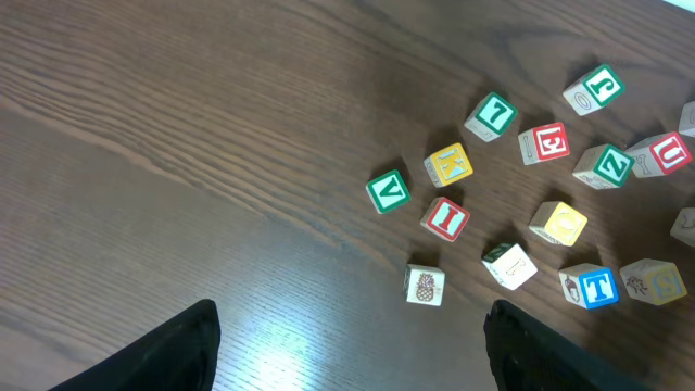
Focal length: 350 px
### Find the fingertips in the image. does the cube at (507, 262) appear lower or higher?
higher

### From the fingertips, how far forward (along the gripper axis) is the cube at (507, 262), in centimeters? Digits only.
18.2

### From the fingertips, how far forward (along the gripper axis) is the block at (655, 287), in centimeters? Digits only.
17.1

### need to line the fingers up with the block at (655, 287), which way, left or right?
right

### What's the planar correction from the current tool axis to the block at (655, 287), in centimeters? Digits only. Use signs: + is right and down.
27.0, 13.5

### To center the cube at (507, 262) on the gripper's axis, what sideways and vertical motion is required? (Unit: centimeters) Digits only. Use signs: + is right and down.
13.9, 11.6

